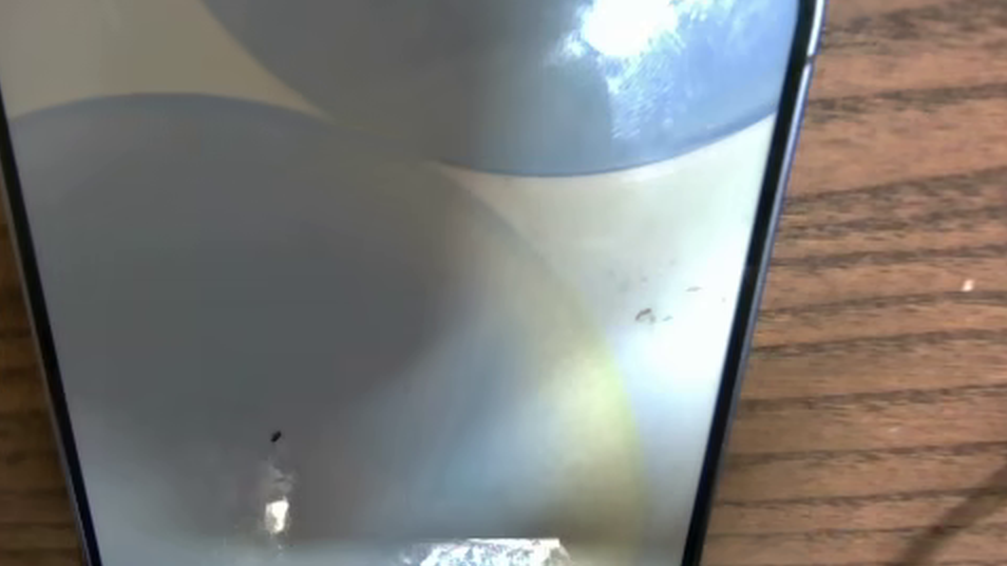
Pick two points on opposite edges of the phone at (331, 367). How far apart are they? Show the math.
True span ≈ 7.3 cm
Opposite edges: (45, 367), (742, 367)
Span in the image = 742 − 45 = 697 px
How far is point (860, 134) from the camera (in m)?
0.072
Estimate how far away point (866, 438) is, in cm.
8.7
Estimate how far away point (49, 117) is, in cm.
6.1
